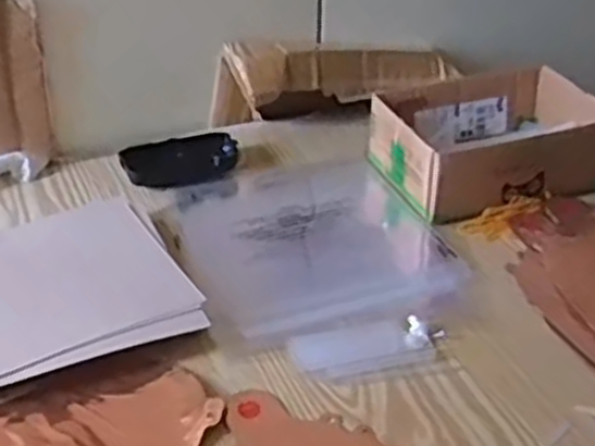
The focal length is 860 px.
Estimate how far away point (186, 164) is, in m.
0.827
